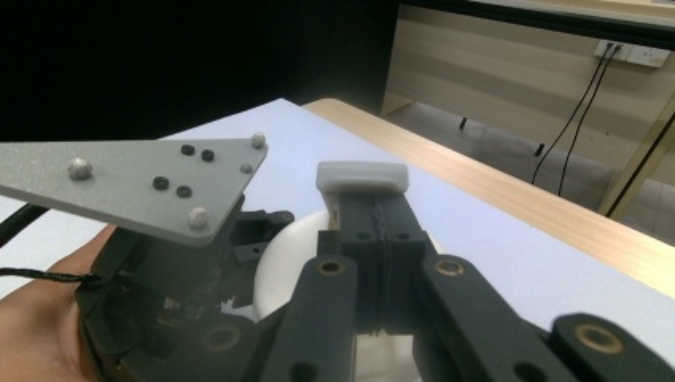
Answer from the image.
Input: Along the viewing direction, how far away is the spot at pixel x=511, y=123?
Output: about 52.8 inches
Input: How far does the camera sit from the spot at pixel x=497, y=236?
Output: about 12.3 inches
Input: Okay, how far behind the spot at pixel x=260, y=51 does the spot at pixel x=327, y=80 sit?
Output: about 9.1 inches
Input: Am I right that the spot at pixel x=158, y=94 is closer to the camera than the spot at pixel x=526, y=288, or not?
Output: no
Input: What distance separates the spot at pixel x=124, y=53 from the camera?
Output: about 23.6 inches
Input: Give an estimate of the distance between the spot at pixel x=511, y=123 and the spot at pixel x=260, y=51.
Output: about 39.8 inches
